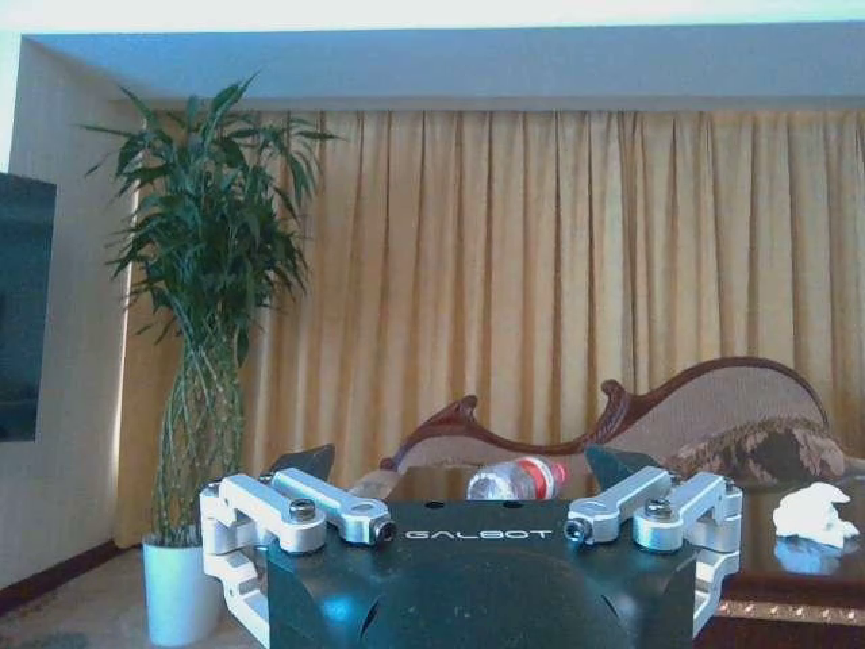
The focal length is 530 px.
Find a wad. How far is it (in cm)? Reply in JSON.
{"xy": [814, 514], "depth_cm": 56.8}
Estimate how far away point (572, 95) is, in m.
2.501
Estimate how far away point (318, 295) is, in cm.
270.5
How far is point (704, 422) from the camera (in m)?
1.959
